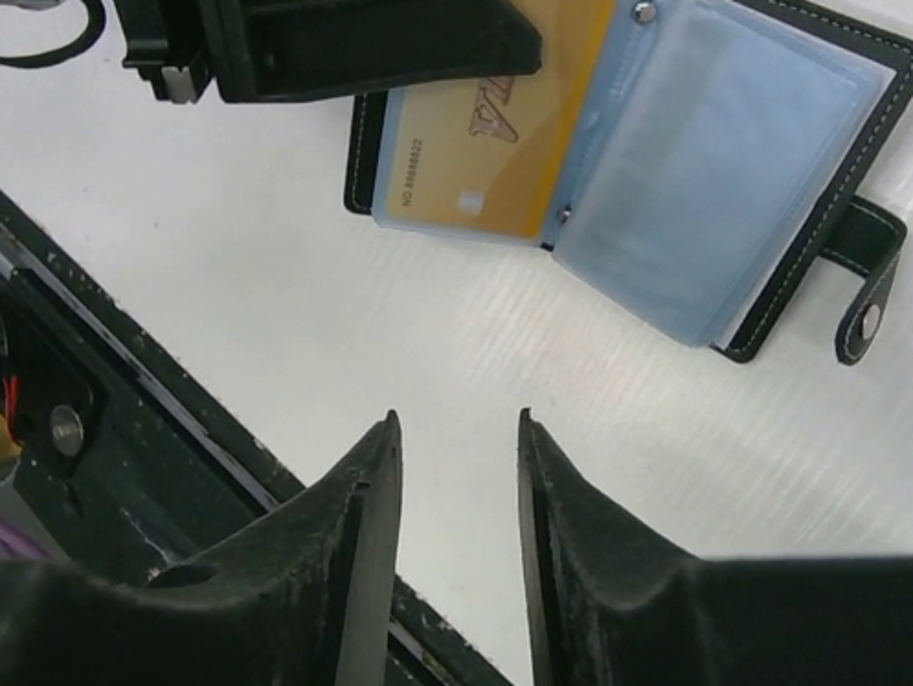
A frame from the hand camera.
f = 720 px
- how far from the card holder near (x=743, y=105) are the gripper tips right now
(Unit: millimetres) Leave out the unit.
= 153
- I need to know whether the gold card near (x=480, y=151) is less than 300 mm from the hand's fingertips. True or false?
= True.
